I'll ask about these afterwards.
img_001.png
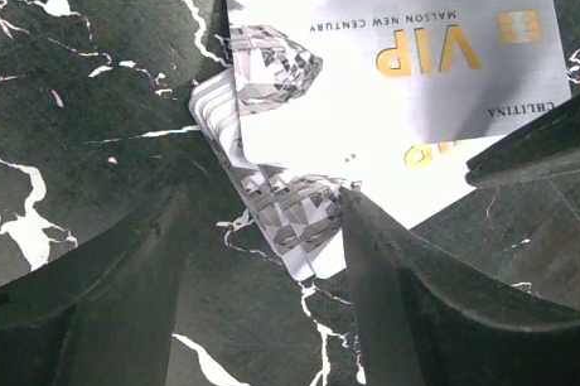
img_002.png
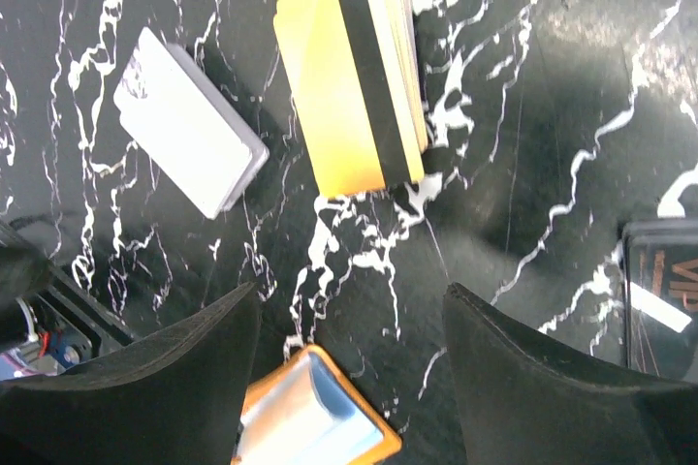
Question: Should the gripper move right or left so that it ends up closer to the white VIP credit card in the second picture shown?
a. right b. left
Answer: b

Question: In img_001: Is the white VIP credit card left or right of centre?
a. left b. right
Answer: b

